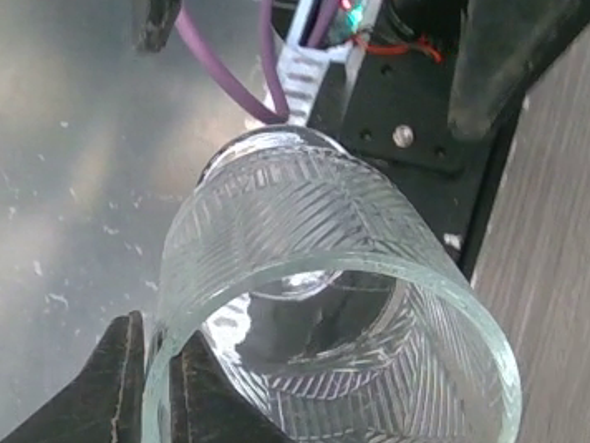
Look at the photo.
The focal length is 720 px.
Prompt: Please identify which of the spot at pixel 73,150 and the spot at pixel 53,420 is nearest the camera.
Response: The spot at pixel 53,420 is the nearer one.

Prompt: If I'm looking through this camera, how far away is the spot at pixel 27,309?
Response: It's about 41.2 cm away.

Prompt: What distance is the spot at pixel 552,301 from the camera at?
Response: Depth: 38.9 cm.

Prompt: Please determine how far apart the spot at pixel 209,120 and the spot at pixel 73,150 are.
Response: approx 8.8 cm

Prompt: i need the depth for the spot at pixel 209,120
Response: The spot at pixel 209,120 sits about 43.3 cm away.

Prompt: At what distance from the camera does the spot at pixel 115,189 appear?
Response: Its depth is about 42.7 cm.

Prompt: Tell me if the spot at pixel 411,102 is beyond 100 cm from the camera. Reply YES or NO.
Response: NO

